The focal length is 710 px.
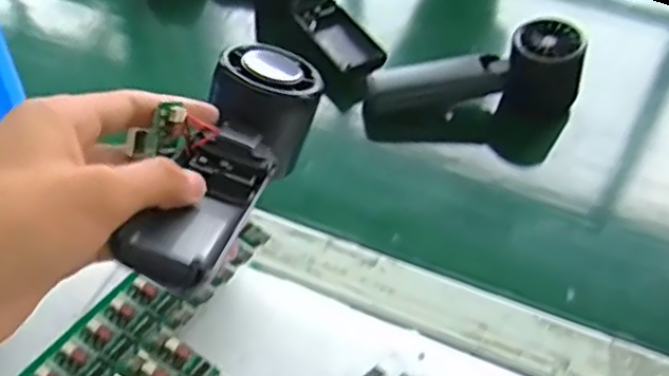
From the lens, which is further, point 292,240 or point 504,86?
point 504,86

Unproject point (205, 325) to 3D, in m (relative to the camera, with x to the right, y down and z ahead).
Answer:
(-0.067, 0.072, 0.370)

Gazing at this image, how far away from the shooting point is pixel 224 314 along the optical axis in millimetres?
376

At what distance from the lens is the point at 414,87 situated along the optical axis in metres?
0.54

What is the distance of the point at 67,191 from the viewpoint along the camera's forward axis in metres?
0.24

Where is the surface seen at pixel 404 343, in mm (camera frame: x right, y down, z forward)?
(37, 84, 381)

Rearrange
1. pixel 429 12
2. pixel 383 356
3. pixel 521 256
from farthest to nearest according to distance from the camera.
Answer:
pixel 429 12 → pixel 521 256 → pixel 383 356

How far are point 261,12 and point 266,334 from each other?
1.153 feet

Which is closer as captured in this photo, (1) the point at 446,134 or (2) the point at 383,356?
(2) the point at 383,356

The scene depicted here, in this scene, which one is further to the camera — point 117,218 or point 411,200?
point 411,200

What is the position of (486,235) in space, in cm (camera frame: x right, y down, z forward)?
(10.5, 3.3, 49.1)

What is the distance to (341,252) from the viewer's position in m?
0.46

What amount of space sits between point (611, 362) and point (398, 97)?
24.2cm

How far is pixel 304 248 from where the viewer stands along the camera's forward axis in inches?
18.01

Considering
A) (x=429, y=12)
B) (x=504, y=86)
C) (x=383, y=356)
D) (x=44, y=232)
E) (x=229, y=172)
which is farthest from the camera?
(x=429, y=12)

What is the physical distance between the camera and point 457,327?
1.386 ft

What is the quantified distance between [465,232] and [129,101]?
0.27 meters

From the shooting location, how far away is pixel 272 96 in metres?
0.35

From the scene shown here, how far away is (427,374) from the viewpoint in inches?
14.53

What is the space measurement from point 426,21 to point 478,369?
2.927ft

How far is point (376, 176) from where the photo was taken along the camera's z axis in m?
0.52

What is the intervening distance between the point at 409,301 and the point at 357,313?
5.7 cm

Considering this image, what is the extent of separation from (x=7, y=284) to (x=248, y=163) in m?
0.13
